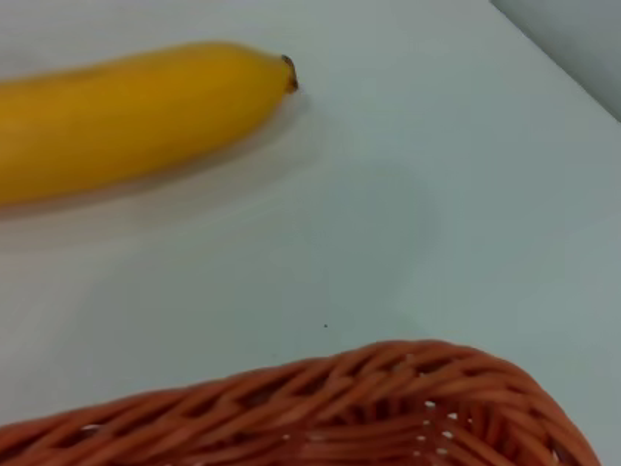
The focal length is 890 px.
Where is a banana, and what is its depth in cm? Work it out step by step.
Location: (67, 124)
Endpoints: (89, 67), (107, 187)
Size in pixels = √((107 − 89)² + (187 − 67)²) = 121 px
Physical size ≈ 3.8 cm
Distance from the camera = focal length × physical size / size in pixels = 890 × 3.8 / 121 = 28.0 cm
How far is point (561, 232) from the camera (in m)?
0.333
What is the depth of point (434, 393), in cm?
19.3
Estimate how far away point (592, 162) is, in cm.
35.1
